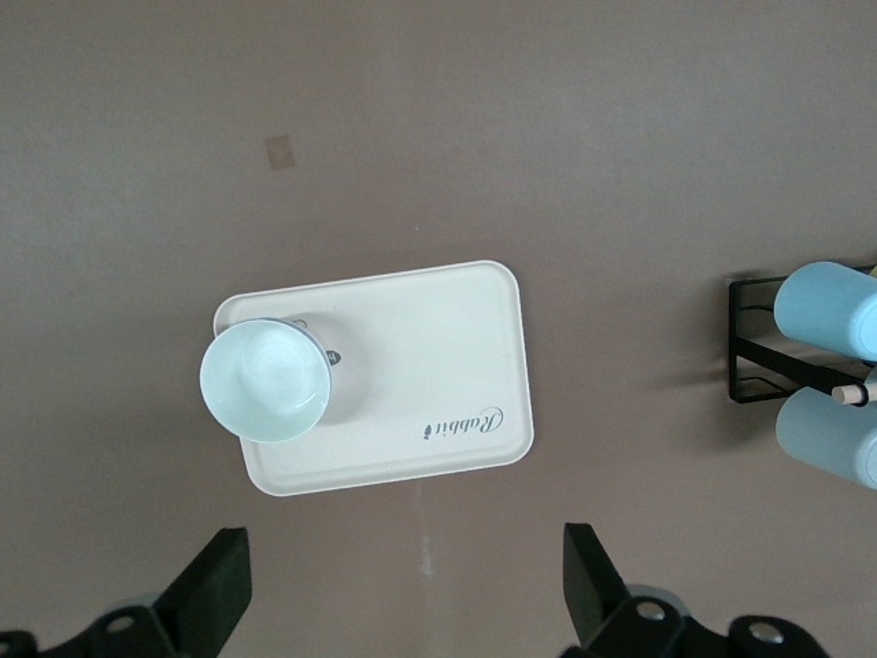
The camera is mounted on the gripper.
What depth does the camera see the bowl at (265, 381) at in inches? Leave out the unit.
21
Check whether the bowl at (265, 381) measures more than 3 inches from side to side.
Yes.
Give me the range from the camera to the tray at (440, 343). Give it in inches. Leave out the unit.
21
